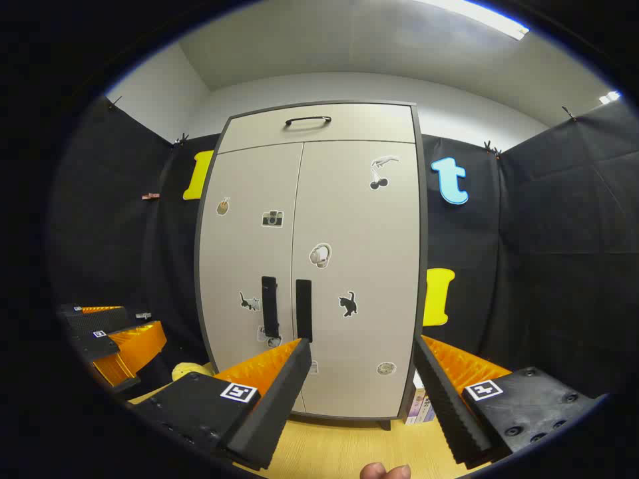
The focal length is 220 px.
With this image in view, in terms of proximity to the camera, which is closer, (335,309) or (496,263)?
(335,309)

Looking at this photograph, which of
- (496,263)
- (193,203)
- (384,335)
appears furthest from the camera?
(193,203)

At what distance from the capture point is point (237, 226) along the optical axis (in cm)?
53.0

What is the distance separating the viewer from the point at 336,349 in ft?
1.393

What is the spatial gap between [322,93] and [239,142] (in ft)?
3.034

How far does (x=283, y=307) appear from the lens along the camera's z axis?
47.2 cm

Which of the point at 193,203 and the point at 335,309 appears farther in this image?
the point at 193,203

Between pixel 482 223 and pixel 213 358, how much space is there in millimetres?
1310

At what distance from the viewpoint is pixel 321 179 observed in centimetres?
47.3

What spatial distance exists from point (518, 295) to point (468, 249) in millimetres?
368

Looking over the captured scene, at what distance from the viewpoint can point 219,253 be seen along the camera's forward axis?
0.532 meters

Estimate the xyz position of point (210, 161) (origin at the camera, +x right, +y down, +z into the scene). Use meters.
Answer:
(-0.337, -0.257, 0.543)

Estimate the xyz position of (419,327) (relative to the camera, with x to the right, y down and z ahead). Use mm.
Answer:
(207, 217, 384)

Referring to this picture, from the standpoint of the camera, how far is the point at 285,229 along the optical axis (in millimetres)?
485

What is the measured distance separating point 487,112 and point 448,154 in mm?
683

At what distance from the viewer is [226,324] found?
52.5cm

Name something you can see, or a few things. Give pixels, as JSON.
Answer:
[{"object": "floor", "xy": [346, 452]}]

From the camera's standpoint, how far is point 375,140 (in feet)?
1.503
